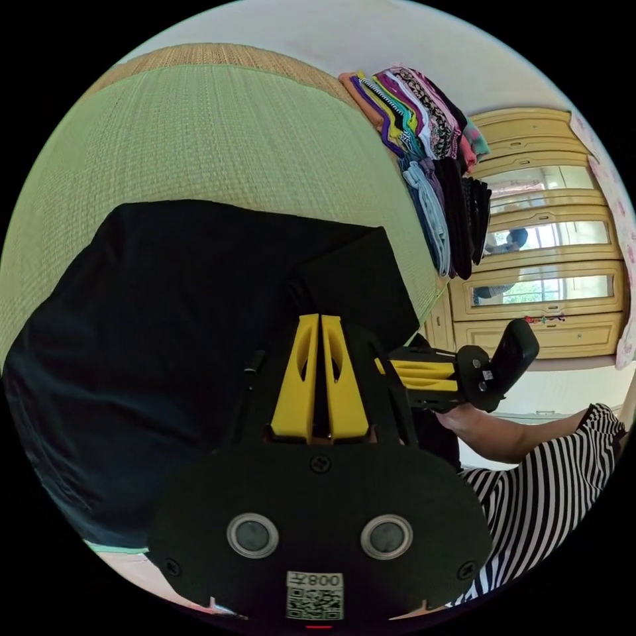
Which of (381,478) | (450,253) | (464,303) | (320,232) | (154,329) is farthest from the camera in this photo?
(464,303)

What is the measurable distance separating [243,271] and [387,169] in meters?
0.546

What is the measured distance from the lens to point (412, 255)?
0.430 metres

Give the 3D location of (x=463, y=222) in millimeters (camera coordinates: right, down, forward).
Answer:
(458, -334, 442)

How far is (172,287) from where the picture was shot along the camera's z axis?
4.89 inches

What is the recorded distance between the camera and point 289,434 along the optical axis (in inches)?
2.41

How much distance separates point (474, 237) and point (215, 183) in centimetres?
102.7

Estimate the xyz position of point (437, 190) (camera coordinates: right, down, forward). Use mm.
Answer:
(368, -429, 430)

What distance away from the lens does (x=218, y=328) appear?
0.152 m

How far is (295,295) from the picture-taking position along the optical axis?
0.669 feet

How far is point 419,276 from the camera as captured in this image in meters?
0.440

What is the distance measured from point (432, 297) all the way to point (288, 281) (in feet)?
1.572

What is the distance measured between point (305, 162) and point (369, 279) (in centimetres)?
21.3

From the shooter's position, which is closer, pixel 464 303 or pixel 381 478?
pixel 381 478

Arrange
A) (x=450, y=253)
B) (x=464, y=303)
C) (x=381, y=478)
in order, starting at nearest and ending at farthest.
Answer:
(x=381, y=478)
(x=450, y=253)
(x=464, y=303)

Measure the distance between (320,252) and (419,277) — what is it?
1.089 ft

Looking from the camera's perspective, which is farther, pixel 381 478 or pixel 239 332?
pixel 239 332

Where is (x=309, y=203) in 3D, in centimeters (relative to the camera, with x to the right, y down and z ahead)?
(-1.7, -16.8, 22.6)

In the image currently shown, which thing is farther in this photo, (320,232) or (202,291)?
(320,232)

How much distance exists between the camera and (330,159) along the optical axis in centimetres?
25.9

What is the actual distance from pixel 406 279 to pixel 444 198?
1.234 ft

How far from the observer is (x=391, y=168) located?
17.01 inches

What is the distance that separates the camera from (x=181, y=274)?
0.420 ft
